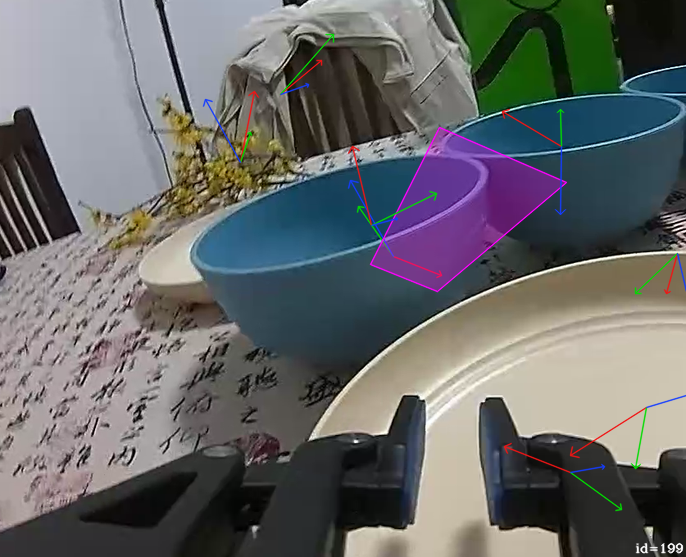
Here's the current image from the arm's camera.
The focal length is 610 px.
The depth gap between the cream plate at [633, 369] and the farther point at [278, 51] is 1132 millimeters.
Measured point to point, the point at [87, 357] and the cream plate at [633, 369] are 359 millimeters apart.
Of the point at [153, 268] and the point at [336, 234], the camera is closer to the point at [336, 234].
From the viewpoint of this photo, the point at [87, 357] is 414 millimeters away.
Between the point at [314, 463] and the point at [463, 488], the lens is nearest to the point at [314, 463].
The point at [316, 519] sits 76 millimeters from the camera.
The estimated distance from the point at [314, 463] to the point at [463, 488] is 107 millimeters.
